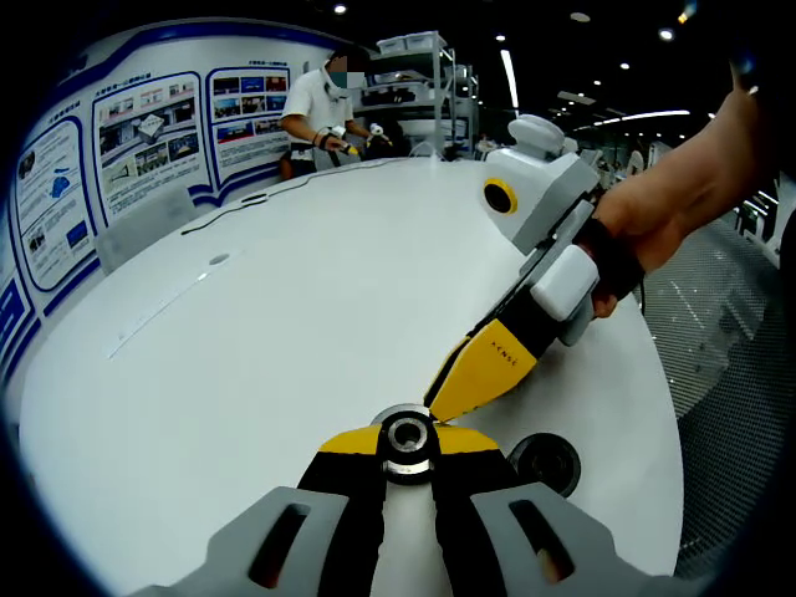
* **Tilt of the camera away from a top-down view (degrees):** 55°
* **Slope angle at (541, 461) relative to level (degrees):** 4°
